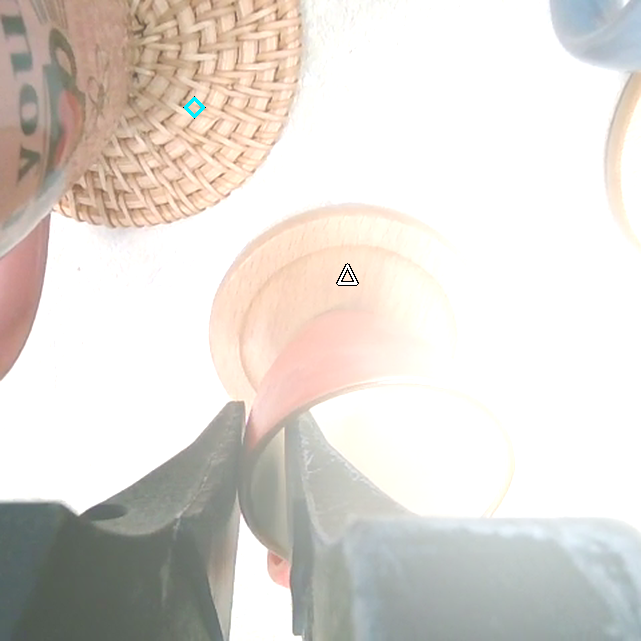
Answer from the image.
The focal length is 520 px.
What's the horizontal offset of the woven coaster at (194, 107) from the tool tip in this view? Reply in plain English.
My estimate is 18 mm to the left.
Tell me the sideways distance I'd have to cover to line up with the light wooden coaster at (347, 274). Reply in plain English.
Probably 24 mm to the right.
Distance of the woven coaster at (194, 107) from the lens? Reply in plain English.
135 mm, roughly.
